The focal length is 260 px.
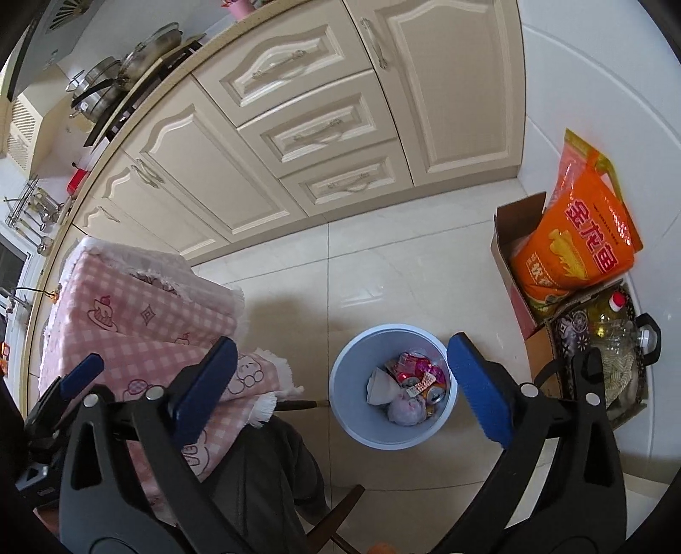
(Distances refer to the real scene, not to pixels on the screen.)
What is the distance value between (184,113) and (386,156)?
618mm

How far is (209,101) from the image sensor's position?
539mm

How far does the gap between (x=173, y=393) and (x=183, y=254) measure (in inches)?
53.65

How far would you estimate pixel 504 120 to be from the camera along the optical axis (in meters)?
0.588

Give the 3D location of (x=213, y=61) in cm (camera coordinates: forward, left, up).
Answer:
(43.8, 31.2, 48.8)

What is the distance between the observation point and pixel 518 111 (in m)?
0.546

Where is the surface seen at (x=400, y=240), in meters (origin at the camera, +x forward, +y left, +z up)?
(0.891, -0.198, 0.077)

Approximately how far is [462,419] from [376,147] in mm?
805

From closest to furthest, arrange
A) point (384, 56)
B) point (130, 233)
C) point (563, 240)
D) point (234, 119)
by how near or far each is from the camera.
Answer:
point (563, 240) → point (384, 56) → point (234, 119) → point (130, 233)

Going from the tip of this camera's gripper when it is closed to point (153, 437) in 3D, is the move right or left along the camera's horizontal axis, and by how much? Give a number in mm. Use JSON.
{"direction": "left", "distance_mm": 53}

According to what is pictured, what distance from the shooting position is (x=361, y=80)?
52.9 centimetres

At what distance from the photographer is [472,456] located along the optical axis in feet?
1.620

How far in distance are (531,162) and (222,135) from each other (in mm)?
960

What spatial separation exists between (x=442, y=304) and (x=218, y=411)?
0.649m

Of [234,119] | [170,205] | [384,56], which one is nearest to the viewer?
[384,56]

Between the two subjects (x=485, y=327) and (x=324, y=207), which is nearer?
(x=485, y=327)

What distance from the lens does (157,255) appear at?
406 millimetres

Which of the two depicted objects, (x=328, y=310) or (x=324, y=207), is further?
(x=324, y=207)

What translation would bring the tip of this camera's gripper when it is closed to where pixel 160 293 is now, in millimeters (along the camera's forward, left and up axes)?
(204, 283, -12)

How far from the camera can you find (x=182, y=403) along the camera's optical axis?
0.212 feet

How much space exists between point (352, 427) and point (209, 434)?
0.286 metres

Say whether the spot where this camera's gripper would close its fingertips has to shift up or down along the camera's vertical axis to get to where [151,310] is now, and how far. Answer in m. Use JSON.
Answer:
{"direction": "down", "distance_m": 0.033}

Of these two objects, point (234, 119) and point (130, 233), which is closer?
point (234, 119)

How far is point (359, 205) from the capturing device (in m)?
0.946

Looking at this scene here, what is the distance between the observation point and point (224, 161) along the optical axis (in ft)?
2.386

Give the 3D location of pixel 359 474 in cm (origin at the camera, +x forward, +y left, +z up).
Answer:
(57.7, -4.8, -61.3)

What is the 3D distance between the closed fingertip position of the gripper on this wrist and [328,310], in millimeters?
758
